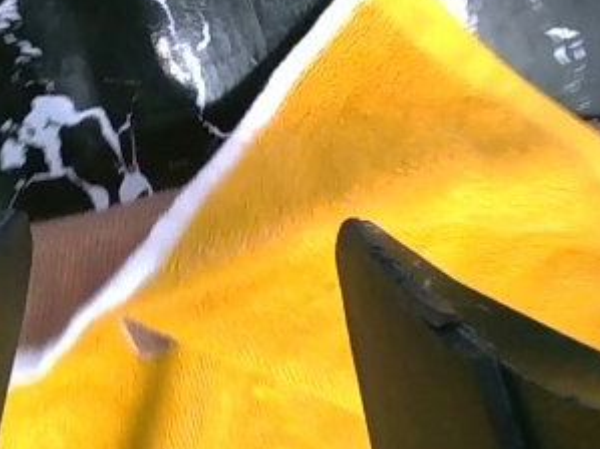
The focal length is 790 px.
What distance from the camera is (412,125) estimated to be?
0.738ft

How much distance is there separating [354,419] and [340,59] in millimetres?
112

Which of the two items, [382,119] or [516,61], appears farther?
[516,61]

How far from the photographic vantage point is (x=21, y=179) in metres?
0.20

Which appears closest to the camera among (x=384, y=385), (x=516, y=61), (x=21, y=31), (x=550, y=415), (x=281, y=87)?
(x=550, y=415)

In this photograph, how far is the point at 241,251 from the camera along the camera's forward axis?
21.2 centimetres

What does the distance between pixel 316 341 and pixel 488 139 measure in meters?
0.08

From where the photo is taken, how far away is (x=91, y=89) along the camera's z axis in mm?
203

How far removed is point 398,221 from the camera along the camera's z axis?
0.741 ft

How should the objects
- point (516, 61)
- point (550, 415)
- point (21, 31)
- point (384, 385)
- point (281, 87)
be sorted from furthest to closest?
point (516, 61), point (281, 87), point (21, 31), point (384, 385), point (550, 415)

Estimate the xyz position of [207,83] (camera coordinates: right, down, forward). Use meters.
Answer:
(-0.026, -0.039, 0.213)

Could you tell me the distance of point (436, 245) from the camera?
238mm

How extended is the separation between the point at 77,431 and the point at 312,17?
0.14 m

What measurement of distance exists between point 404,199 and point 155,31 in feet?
0.27

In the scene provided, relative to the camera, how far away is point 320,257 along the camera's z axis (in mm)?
220

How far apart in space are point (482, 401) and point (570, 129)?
181 millimetres

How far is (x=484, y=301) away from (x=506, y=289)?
0.492ft

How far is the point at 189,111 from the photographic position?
21.4cm

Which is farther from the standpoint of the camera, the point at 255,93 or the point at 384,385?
the point at 255,93

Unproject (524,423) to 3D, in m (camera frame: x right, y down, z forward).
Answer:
(0.019, 0.017, 0.074)

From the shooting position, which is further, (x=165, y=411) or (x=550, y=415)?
(x=165, y=411)

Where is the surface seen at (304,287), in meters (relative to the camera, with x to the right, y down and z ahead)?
(0.001, 0.017, 0.220)

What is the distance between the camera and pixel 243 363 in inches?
8.86
